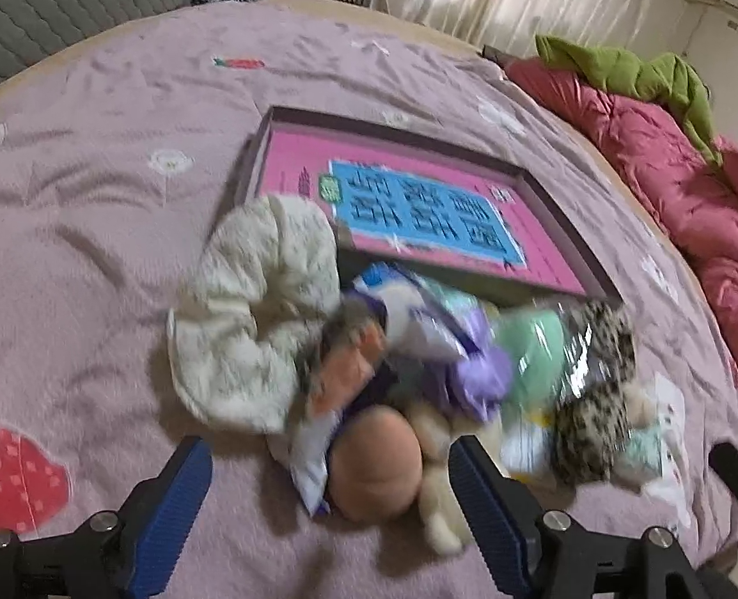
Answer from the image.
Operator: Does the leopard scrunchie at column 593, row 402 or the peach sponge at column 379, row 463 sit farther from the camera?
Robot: The leopard scrunchie
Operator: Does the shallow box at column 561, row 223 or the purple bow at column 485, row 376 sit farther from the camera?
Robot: The shallow box
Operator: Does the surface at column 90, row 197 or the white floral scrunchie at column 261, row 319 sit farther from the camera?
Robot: The surface at column 90, row 197
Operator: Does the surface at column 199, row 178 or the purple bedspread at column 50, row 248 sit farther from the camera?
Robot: The surface at column 199, row 178
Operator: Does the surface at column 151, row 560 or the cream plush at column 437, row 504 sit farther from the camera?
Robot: The cream plush at column 437, row 504
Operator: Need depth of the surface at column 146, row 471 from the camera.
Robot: 13.1 cm
